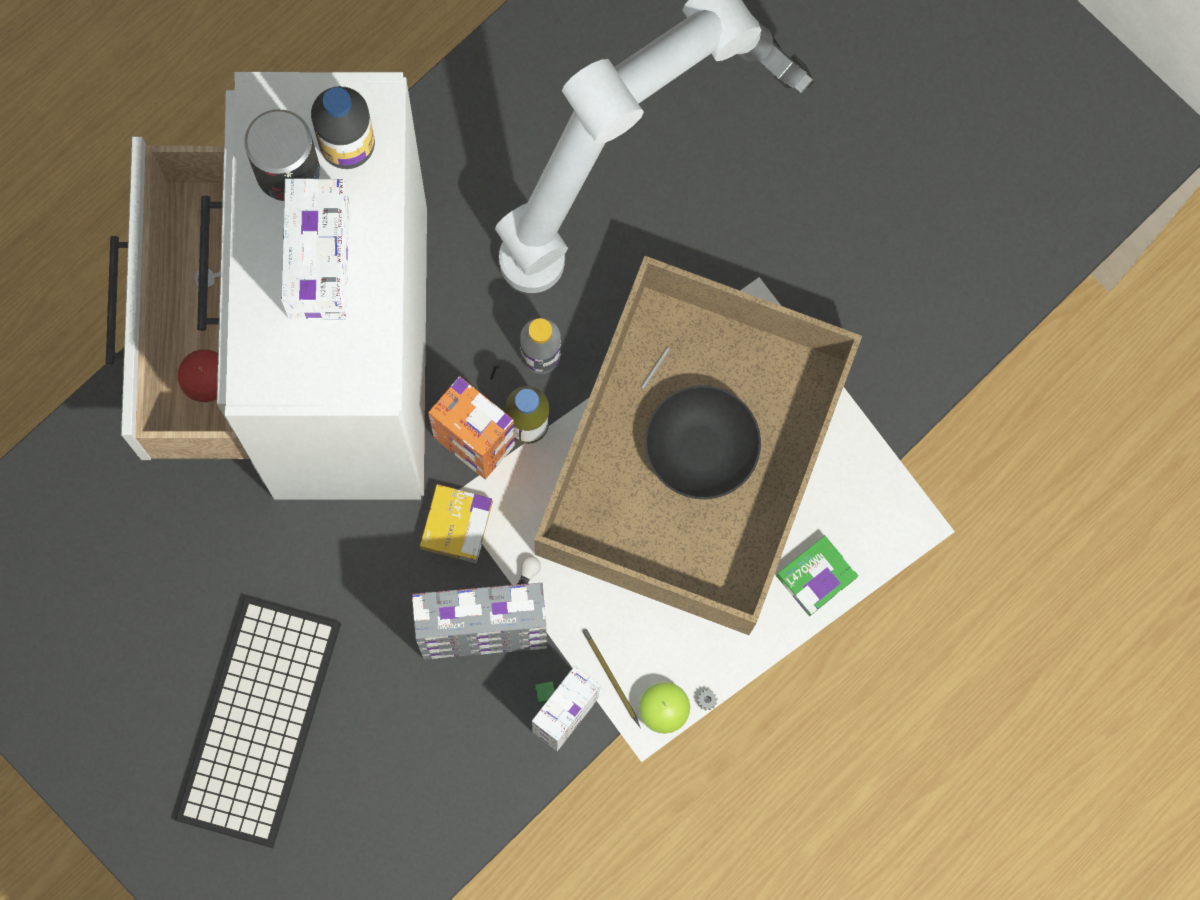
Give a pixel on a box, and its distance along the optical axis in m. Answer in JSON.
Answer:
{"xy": [456, 523], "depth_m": 3.258}

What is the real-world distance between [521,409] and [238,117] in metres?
0.557

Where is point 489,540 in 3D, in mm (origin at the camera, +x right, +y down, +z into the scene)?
(-145, 119, 3282)

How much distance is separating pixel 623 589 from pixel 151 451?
0.642 meters

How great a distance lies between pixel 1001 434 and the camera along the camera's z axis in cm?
410.7

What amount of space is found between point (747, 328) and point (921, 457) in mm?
839

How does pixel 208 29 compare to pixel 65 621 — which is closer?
pixel 65 621

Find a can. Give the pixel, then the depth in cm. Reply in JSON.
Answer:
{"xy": [280, 151], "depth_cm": 273.6}

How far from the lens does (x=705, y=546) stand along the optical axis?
129.28 inches

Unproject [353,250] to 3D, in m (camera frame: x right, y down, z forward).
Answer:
(-0.279, -0.226, 2.829)

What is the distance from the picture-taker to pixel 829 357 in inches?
131.46

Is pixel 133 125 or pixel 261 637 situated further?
pixel 133 125

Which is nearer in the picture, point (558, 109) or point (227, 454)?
point (227, 454)

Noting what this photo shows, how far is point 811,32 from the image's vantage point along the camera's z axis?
135.25 inches

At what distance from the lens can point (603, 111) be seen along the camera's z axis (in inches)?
112.56

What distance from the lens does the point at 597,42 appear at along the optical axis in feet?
11.241

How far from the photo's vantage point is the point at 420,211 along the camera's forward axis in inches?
126.04

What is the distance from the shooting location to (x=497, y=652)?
3.247m

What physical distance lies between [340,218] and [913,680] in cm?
162.6
